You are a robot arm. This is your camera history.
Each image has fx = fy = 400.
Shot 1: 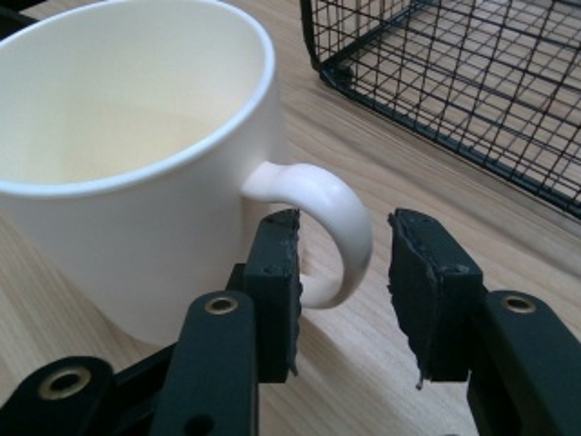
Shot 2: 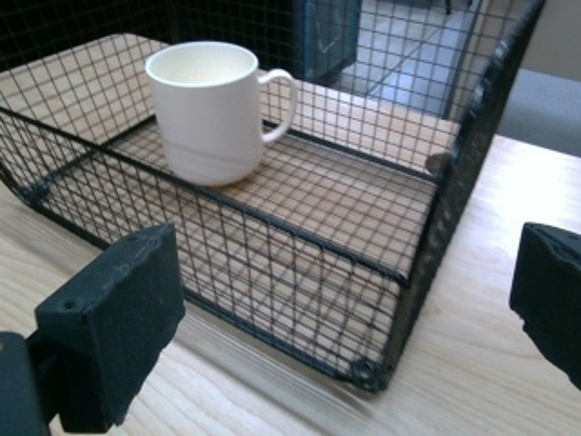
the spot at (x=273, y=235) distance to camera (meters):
0.300
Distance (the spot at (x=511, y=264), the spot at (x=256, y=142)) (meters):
0.214
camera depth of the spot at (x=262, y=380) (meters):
0.221
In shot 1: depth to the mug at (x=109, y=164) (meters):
0.144
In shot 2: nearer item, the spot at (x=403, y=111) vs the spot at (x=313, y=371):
spot at (x=313, y=371)
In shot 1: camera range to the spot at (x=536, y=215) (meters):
0.168
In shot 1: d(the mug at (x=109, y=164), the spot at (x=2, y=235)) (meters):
0.090
